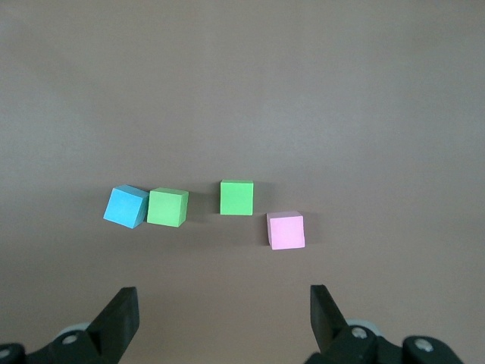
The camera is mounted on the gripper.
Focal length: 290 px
To drag a cursor across this photo from the pink block located at 285,225 to the green block located at 167,202, which way would you move the mouse, right or left? Answer in JSON. -> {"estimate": "left"}
To carry the pink block located at 285,225 over to the green block located at 167,202, should the arm head toward the right side of the frame? Answer in JSON. -> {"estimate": "no"}
